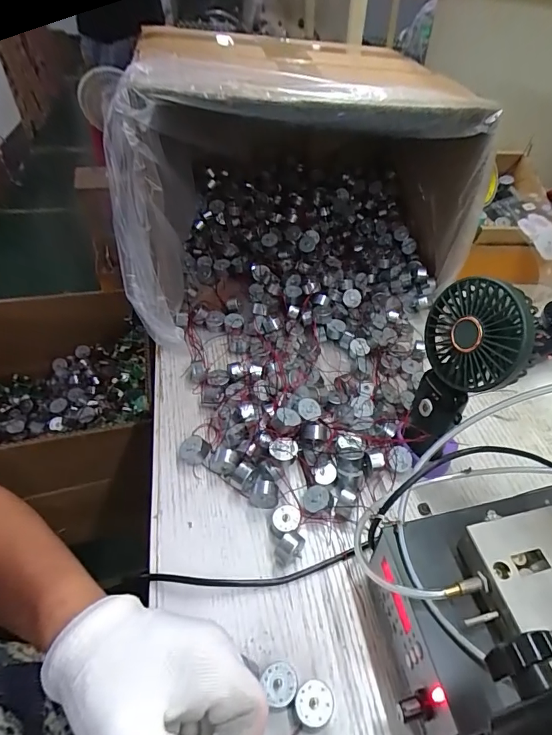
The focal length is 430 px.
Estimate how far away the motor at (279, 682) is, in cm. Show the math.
Endpoints: (279, 660), (279, 710)
Physical size ≈ 3.1 cm
Apparent size = 710 - 660 = 50 px
Depth = focal length × physical size / apparent size = 430 × 3.1 / 50 = 26.7 cm
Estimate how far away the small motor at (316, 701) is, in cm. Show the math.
Endpoints: (313, 678), (313, 729)
Physical size ≈ 3.1 cm
Apparent size = 729 - 678 = 51 px
Depth = focal length × physical size / apparent size = 430 × 3.1 / 51 = 26.1 cm
